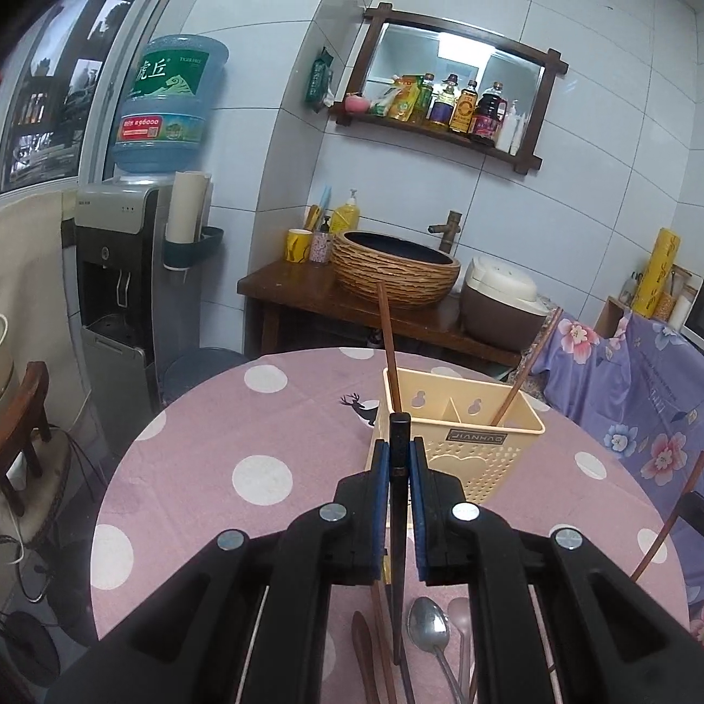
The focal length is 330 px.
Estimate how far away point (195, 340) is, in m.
0.94
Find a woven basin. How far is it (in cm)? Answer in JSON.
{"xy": [396, 268], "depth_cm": 80.2}
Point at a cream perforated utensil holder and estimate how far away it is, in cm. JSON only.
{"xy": [456, 449], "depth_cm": 26.4}
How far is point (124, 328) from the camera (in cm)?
68.1
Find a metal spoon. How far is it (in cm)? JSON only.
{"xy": [428, 633], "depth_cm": 21.1}
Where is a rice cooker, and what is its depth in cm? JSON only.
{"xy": [501, 311], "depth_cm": 77.1}
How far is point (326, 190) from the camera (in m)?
1.07
